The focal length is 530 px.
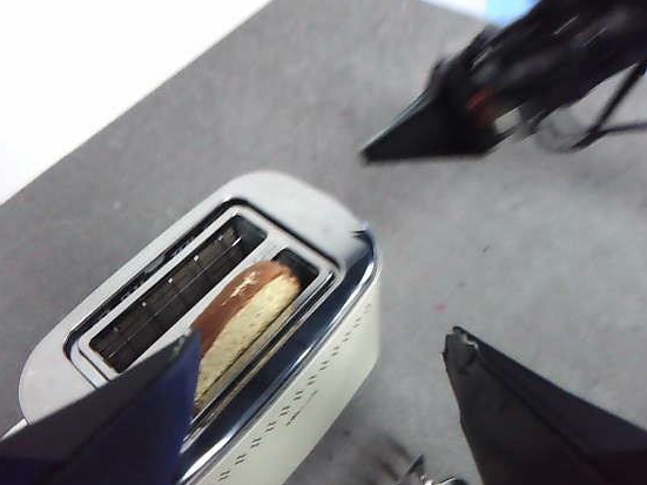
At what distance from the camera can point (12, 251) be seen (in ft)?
2.10

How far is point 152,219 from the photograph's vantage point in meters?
0.65

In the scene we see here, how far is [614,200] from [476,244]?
0.17 m

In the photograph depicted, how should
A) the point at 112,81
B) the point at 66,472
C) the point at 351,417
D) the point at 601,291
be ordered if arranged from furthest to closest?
the point at 112,81 > the point at 601,291 > the point at 351,417 > the point at 66,472

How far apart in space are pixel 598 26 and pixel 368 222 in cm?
38.2

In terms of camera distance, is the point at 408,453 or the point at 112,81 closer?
the point at 408,453

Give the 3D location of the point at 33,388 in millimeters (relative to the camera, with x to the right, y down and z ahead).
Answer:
(-189, 95, 350)

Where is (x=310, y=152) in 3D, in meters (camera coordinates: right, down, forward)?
(-0.017, -0.119, 0.698)

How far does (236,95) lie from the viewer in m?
0.77

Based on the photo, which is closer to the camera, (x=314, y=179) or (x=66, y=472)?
(x=66, y=472)

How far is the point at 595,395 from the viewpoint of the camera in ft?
1.61

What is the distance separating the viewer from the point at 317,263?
0.39 m

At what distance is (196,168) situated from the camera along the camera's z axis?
0.69 m

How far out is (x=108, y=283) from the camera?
394 mm

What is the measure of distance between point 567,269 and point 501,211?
0.318 feet

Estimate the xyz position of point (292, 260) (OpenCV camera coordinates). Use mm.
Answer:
(-23, 13, 394)

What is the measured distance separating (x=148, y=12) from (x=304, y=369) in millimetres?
591

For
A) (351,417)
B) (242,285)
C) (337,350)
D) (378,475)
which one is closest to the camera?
(242,285)

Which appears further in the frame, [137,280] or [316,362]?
[137,280]

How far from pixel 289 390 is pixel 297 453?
0.12 metres

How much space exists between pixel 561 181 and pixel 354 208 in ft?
0.81

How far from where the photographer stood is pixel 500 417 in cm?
10.1

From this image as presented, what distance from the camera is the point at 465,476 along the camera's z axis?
0.46 metres
